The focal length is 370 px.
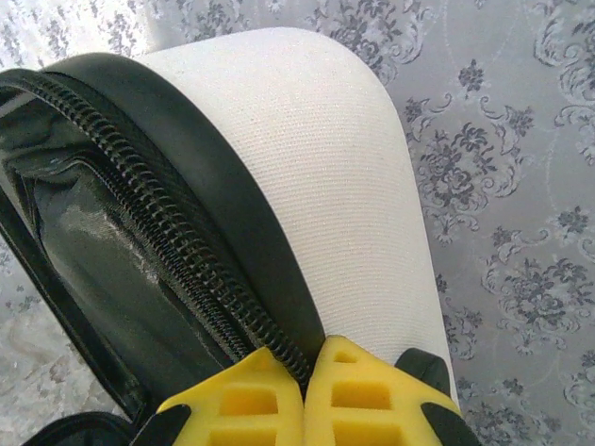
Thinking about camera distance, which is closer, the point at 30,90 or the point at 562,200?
the point at 30,90

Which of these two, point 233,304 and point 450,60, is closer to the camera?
point 233,304

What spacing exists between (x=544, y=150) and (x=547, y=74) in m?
0.04

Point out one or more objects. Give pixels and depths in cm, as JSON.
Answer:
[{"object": "white shell", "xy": [318, 157], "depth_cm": 10.0}]

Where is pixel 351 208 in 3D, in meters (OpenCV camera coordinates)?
(0.015, -0.004, 0.104)

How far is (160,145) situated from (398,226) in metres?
0.08

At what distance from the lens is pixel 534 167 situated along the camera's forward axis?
18.0 cm

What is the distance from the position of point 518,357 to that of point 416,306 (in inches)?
6.30

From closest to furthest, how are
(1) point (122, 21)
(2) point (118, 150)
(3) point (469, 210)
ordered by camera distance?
1. (2) point (118, 150)
2. (3) point (469, 210)
3. (1) point (122, 21)

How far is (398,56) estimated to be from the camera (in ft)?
0.64

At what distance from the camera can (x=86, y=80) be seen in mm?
78

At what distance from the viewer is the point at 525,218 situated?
192 millimetres

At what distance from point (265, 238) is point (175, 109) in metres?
0.03

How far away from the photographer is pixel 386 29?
193 millimetres

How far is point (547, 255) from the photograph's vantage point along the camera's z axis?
0.637 feet

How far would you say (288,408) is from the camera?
62mm

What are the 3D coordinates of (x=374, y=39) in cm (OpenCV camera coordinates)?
(4.2, -10.0, 19.8)

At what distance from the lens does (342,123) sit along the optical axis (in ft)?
0.35
